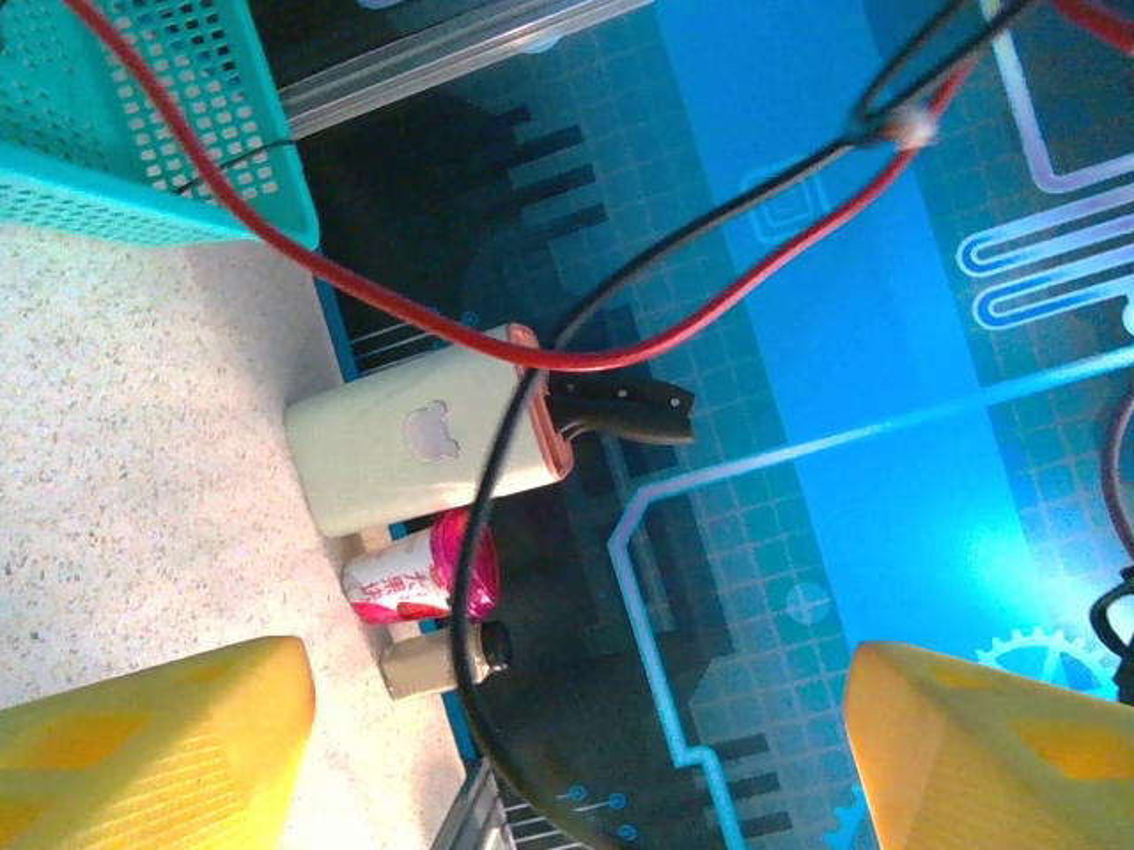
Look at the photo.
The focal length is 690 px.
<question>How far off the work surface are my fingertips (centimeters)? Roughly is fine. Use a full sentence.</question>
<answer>The fingertips are 27 cm off the work surface.</answer>
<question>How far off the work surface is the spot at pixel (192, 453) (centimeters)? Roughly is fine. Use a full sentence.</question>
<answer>Relative to the work surface, the height of the spot at pixel (192, 453) is 0 cm.</answer>
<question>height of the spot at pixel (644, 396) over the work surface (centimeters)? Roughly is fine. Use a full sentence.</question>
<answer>The spot at pixel (644, 396) is 28 cm above the work surface.</answer>
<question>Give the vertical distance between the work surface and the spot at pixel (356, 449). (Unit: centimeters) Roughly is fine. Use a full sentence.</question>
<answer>Measured up from the work surface, the spot at pixel (356, 449) is at 6 cm.</answer>
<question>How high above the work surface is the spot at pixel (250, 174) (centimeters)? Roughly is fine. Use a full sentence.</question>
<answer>The spot at pixel (250, 174) is 8 cm above the work surface.</answer>
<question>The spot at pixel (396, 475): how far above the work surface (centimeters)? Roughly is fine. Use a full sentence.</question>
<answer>Relative to the work surface, the height of the spot at pixel (396, 475) is 8 cm.</answer>
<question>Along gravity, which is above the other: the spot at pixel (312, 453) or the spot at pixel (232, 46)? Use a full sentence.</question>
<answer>Of the spot at pixel (312, 453) and the spot at pixel (232, 46), the spot at pixel (232, 46) is higher.</answer>
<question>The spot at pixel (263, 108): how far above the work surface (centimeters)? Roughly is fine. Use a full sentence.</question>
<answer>Measured up from the work surface, the spot at pixel (263, 108) is at 10 cm.</answer>
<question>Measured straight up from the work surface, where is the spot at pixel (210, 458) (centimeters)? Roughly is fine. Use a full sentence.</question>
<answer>Relative to the work surface, the height of the spot at pixel (210, 458) is 0 cm.</answer>
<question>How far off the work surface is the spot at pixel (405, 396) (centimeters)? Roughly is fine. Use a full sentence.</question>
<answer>The spot at pixel (405, 396) is 11 cm above the work surface.</answer>
